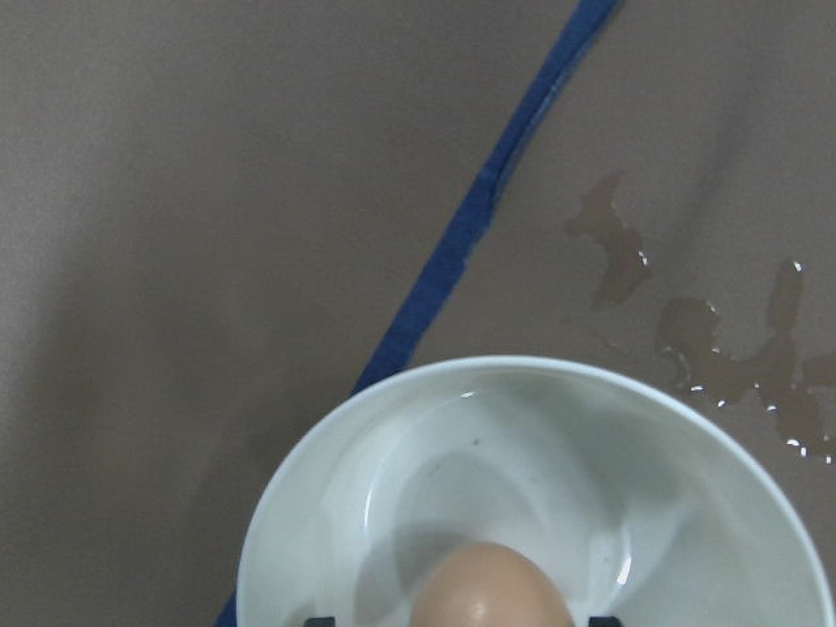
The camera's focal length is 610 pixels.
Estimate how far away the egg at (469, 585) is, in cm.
16.3
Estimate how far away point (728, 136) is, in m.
0.15
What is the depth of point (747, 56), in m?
0.14
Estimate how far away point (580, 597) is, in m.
0.17
